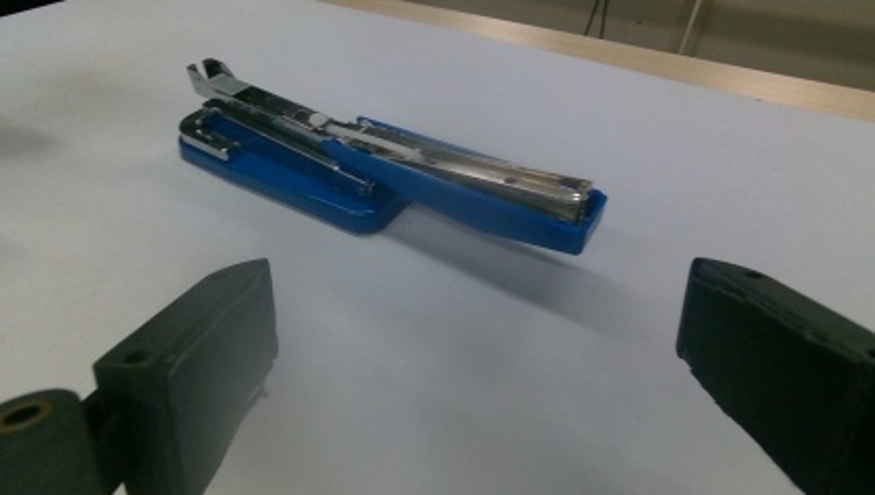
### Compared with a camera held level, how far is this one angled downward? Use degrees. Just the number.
45

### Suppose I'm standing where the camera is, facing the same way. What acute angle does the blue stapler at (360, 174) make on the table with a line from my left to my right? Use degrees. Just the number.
31

